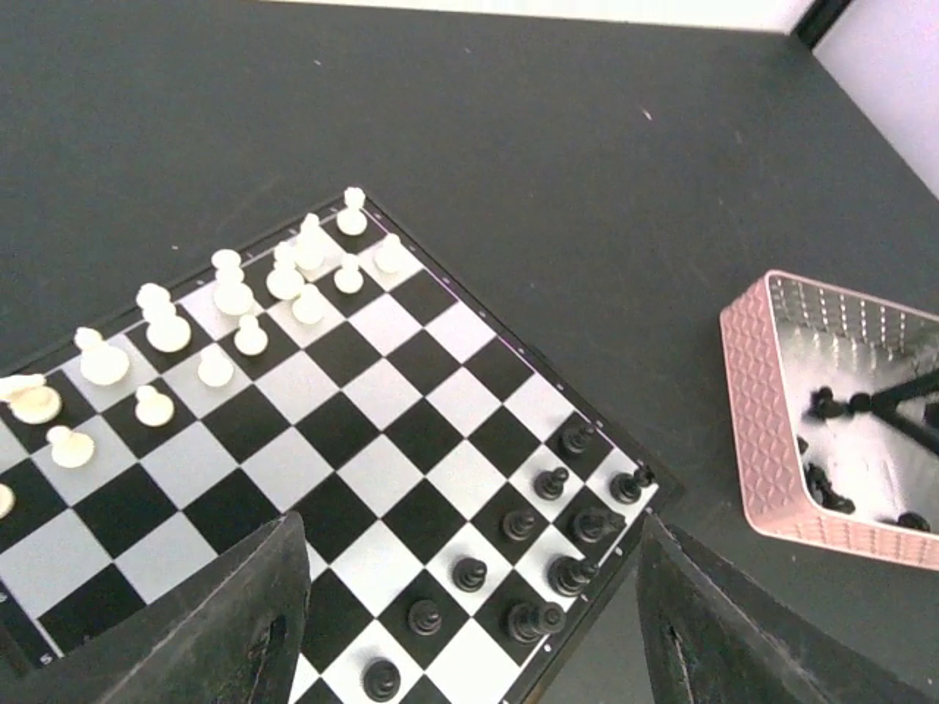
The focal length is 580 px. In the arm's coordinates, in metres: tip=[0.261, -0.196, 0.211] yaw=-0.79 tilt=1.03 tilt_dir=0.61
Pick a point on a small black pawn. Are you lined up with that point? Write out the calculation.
Small black pawn: at (530, 622)
Going straight down, the gripper lands at: (359, 650)
Gap right in the image ≈ 0.077 m
Gap up in the image ≈ 0.014 m
Image right, in the arm's axes = (cos(yaw), sin(yaw)) = (cos(-0.79), sin(-0.79)) = (0.704, -0.710)
Image up, in the arm's axes = (-sin(yaw), cos(yaw)) = (0.710, 0.704)
Move = gap right × image right + gap up × image up = 0.077 × (0.704, -0.710) + 0.014 × (0.710, 0.704) = (0.064, -0.045) m
New position = tip + move = (0.261, -0.196) + (0.064, -0.045) = (0.325, -0.241) m
Length of the move = √(0.064² + (-0.045)²) = 0.078 m
Lined up (within 0.02 m)? 0.078 ≥ 0.02, so no
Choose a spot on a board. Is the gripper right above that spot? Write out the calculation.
Board: at (399, 421)
Going straight down, the gripper lands at: (359, 650)
Gap right in the image ≈ 0.008 m
Gap up in the image ≈ 0.109 m
Image right, in the arm's axes = (cos(yaw), sin(yaw)) = (cos(-0.79), sin(-0.79)) = (0.704, -0.710)
Image up, in the arm's axes = (-sin(yaw), cos(yaw)) = (0.710, 0.704)
Move = gap right × image right + gap up × image up = 0.008 × (0.704, -0.710) + 0.109 × (0.710, 0.704) = (0.083, 0.071) m
New position = tip + move = (0.261, -0.196) + (0.083, 0.071) = (0.344, -0.125) m
Length of the move = √(0.083² + 0.071²) = 0.109 m
Lined up (within 0.02 m)? 0.109 ≥ 0.02, so no
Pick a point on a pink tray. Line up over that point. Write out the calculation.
Pink tray: at (800, 336)
Going straight down, the gripper lands at: (359, 650)
Gap right in the image ≈ 0.309 m
Gap up in the image ≈ 0.223 m
Image right, in the arm's axes = (cos(yaw), sin(yaw)) = (cos(-0.79), sin(-0.79)) = (0.704, -0.710)
Image up, in the arm's axes = (-sin(yaw), cos(yaw)) = (0.710, 0.704)
Move = gap right × image right + gap up × image up = 0.309 × (0.704, -0.710) + 0.223 × (0.710, 0.704) = (0.376, -0.062) m
New position = tip + move = (0.261, -0.196) + (0.376, -0.062) = (0.637, -0.258) m
Length of the move = √(0.376² + (-0.062)²) = 0.381 m
Lined up already (within 0.02 m)? 0.381 ≥ 0.02, so no
